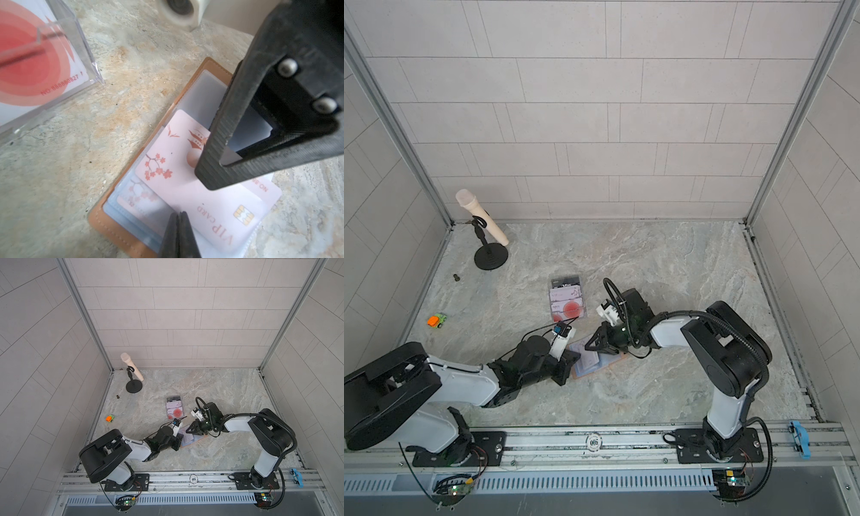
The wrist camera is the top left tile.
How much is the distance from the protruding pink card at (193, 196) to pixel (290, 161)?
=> It comes to 60 mm.
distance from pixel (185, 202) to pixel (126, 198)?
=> It comes to 40 mm.
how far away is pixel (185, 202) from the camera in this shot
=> 96 mm or so.
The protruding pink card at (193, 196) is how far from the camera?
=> Depth: 97 mm.
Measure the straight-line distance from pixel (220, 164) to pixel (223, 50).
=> It comes to 178 mm.
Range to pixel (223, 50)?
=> It's roughly 200 mm from the lens.
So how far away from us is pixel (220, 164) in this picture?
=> It's roughly 76 mm from the lens.
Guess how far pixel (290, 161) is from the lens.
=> Somewhere near 64 mm.
